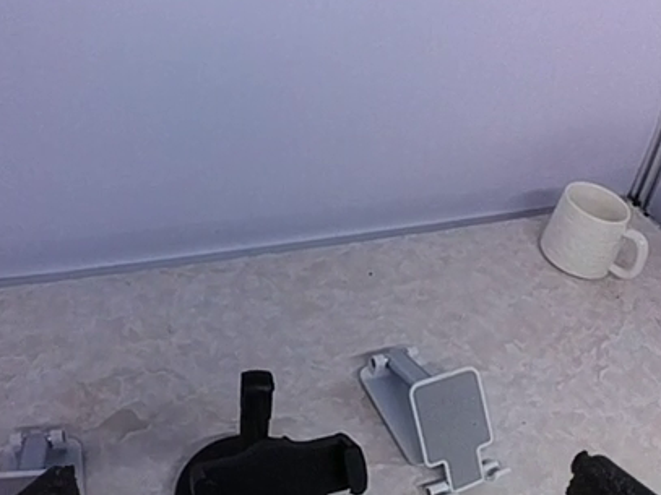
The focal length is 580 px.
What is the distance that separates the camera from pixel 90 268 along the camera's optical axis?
1.948ft

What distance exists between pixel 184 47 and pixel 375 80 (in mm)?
207

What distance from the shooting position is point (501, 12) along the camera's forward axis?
1.948ft

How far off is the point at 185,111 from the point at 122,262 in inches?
7.48

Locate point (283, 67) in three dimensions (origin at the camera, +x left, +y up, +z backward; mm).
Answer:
(47, 178, -549)

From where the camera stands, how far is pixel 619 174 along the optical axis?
84.3 cm

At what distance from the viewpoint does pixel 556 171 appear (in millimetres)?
782

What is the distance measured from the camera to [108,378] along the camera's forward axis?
470 mm

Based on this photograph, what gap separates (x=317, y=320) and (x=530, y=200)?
1.328 feet

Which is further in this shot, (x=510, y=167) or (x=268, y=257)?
(x=510, y=167)

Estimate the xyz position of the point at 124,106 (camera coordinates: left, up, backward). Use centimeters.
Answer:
(19.8, 13.4, -51.4)

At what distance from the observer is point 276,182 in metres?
0.628

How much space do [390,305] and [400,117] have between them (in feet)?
0.693

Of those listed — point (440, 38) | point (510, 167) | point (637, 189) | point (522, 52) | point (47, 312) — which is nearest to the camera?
point (47, 312)

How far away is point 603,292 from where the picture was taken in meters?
0.647

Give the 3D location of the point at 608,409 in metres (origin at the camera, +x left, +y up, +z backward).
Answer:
(-0.269, -0.160, -0.500)

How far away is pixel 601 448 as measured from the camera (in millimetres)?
462

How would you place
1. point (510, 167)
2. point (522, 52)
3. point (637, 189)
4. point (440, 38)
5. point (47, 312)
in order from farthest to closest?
point (637, 189) → point (510, 167) → point (522, 52) → point (440, 38) → point (47, 312)

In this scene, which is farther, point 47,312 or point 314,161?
point 314,161

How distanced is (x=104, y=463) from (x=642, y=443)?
1.555 feet

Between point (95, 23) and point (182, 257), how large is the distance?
11.01 inches

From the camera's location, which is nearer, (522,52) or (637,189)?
(522,52)

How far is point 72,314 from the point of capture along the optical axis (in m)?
0.524
